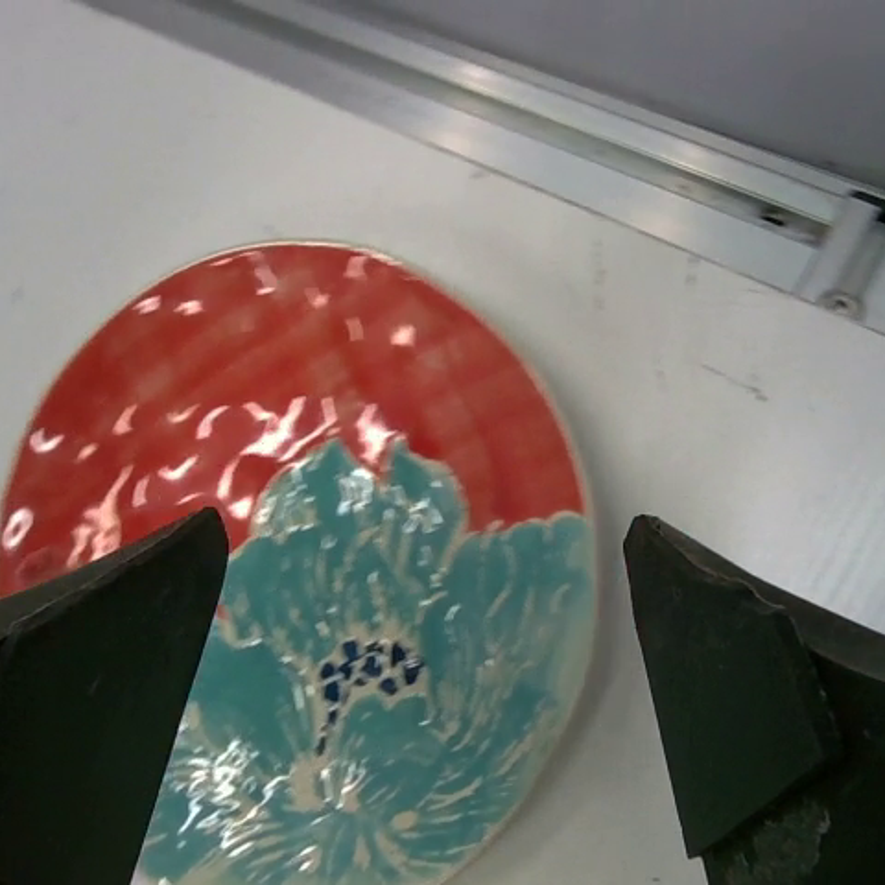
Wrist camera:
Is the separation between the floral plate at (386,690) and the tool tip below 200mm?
Yes
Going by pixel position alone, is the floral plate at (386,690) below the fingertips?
Yes
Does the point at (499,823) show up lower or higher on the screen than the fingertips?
Lower
